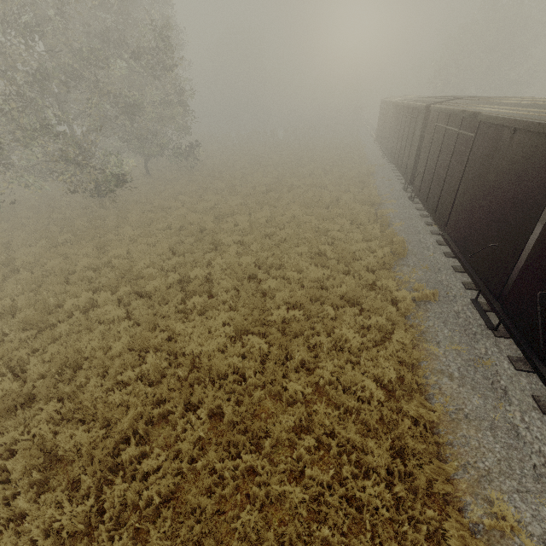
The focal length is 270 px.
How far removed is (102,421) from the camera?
592cm

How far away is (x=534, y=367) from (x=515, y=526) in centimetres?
245

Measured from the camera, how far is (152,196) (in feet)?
64.8

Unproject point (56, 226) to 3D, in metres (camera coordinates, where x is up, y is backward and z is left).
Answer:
(2.63, -15.42, 12.22)

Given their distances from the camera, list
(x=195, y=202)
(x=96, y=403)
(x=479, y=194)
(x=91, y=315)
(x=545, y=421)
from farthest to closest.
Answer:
(x=195, y=202)
(x=91, y=315)
(x=479, y=194)
(x=96, y=403)
(x=545, y=421)

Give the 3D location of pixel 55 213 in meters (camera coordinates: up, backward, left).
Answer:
(3.61, -16.62, 13.27)

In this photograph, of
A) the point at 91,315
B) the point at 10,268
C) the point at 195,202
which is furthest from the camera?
the point at 195,202

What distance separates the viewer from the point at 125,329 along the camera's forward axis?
831 cm

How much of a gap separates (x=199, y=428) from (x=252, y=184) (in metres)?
18.7

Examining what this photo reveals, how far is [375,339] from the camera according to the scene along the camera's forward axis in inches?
303

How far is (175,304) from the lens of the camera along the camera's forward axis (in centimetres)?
927

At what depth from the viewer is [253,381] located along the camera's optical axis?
21.8ft

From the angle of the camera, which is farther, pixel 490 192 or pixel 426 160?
pixel 426 160

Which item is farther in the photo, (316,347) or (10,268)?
(10,268)

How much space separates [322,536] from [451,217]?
9158 millimetres

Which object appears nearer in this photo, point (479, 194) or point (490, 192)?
point (490, 192)

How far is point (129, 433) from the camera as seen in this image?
572 centimetres

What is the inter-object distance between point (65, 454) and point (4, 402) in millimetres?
2261

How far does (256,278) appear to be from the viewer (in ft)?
34.3

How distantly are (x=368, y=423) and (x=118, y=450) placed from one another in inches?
209

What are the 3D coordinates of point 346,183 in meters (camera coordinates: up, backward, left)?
(6.45, -19.77, -5.34)

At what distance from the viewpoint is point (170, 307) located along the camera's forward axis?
908 centimetres
